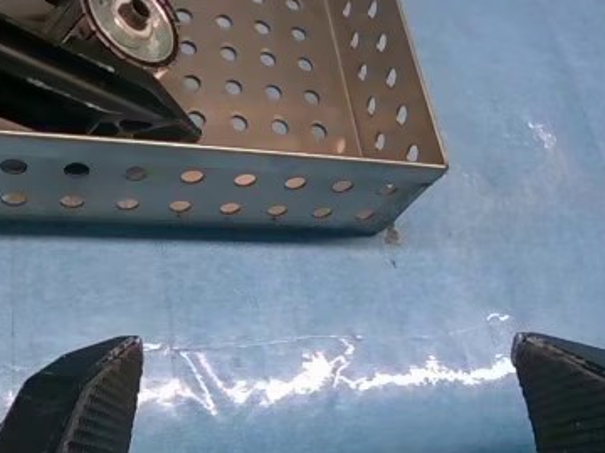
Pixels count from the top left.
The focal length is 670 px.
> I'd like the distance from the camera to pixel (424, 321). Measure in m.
around 0.233 m
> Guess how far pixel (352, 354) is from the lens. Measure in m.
around 0.217 m
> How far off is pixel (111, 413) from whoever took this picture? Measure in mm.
around 85 mm
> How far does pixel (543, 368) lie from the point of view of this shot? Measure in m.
around 0.098 m
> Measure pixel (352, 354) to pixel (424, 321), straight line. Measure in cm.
around 3.2 cm
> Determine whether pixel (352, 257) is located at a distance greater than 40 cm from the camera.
no
